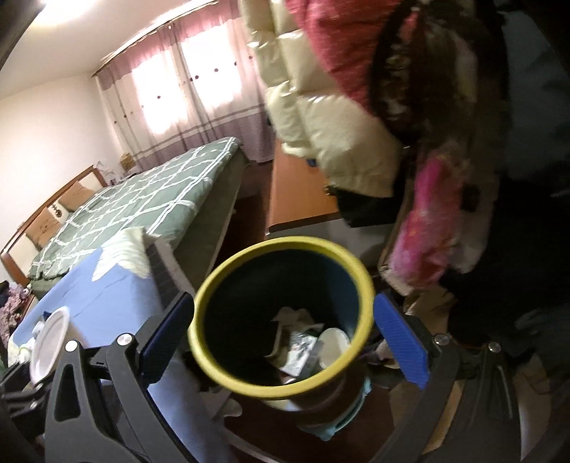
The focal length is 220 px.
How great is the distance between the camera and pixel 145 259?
34.9 centimetres

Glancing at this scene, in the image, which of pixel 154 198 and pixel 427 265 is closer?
pixel 427 265

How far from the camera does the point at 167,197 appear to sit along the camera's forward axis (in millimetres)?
1101

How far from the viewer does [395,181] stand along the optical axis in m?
0.243

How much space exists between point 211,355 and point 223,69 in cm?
310.0

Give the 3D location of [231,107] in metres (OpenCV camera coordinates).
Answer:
(-0.686, -1.675, 2.531)

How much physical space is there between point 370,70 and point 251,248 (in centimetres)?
29.5

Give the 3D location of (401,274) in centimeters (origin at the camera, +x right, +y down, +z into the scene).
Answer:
(13.7, 4.8, 22.3)

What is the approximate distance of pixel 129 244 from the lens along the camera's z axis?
1.176ft

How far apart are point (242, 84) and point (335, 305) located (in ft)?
9.549

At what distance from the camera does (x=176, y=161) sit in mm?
1930

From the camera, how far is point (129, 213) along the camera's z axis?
115.4cm

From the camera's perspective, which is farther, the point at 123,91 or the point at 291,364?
the point at 123,91

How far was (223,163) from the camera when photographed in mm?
1540

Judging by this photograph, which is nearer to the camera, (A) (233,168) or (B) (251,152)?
(A) (233,168)

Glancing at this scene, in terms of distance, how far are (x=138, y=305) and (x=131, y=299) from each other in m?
0.021

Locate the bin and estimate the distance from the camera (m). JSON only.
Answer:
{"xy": [228, 378], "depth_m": 0.189}

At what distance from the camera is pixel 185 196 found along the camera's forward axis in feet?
3.378
